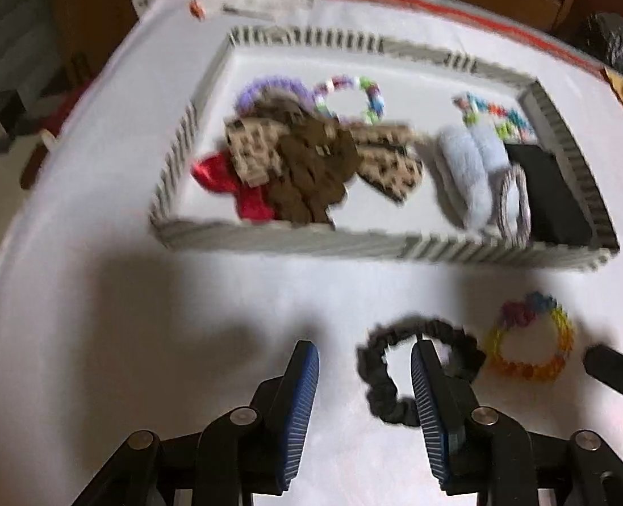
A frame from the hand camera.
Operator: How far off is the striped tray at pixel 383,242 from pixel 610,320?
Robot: Roughly 210mm
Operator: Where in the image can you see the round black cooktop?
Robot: I can't spot any round black cooktop.
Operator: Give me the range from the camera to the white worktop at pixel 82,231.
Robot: Roughly 216mm
